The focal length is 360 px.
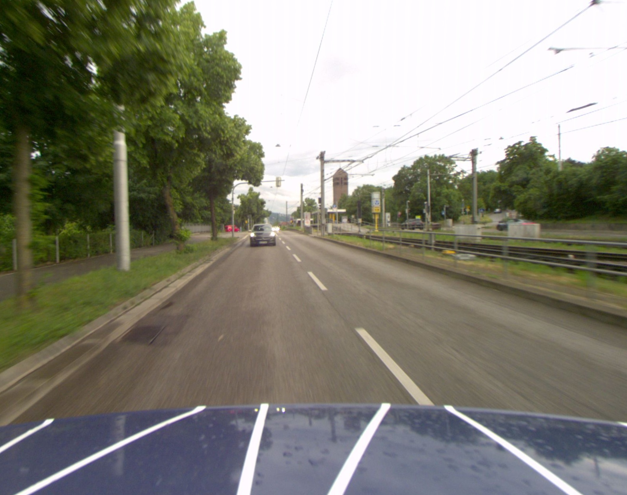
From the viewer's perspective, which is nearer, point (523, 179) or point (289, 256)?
point (289, 256)

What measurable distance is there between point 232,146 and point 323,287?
9.82 m

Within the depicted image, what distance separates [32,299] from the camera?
16.8ft

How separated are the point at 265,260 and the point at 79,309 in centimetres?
1004

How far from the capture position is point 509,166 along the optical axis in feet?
187

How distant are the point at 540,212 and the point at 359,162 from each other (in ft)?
71.4

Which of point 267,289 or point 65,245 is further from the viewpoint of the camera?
point 65,245

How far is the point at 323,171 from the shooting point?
112ft

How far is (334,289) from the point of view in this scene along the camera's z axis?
896cm

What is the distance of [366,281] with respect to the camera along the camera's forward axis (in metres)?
9.93

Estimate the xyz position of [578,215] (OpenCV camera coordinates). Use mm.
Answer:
(25103, -3242, 38613)

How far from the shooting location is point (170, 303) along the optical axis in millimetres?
7559

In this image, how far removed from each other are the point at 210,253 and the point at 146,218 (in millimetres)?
10911

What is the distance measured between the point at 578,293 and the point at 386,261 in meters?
6.97

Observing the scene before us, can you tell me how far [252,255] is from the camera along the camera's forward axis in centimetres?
1735

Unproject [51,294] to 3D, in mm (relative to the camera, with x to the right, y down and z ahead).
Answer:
(-5933, 1083, 7437)

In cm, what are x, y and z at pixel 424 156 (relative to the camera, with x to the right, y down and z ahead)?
(2356, -2015, 8186)

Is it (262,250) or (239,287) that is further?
(262,250)

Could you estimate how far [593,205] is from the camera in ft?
127

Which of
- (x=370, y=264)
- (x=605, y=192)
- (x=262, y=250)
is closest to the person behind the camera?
(x=370, y=264)

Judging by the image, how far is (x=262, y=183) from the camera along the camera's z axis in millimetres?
25301

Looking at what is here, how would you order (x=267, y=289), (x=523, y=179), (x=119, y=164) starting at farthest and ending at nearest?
1. (x=523, y=179)
2. (x=119, y=164)
3. (x=267, y=289)

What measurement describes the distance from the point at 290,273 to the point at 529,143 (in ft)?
177
